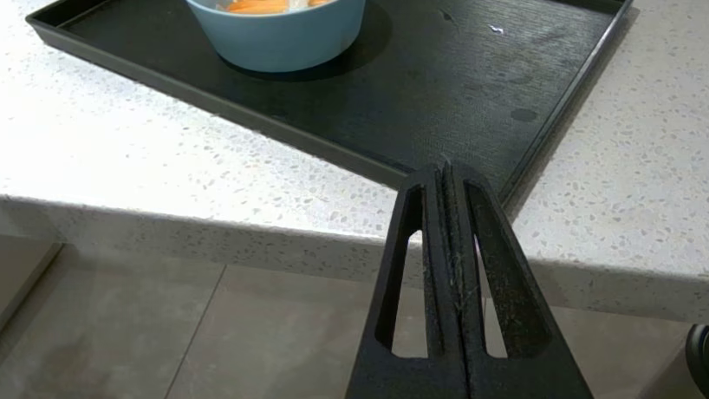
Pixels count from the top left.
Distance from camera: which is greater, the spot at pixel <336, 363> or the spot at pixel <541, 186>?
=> the spot at pixel <336, 363>
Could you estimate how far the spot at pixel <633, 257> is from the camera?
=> approx. 23.9 cm
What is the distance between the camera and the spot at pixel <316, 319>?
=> approx. 118.9 cm
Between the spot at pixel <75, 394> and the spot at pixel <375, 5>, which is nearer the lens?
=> the spot at pixel <375, 5>
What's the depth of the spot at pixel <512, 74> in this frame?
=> approx. 34.3 cm
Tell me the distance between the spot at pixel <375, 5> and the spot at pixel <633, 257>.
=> approx. 26.2 cm
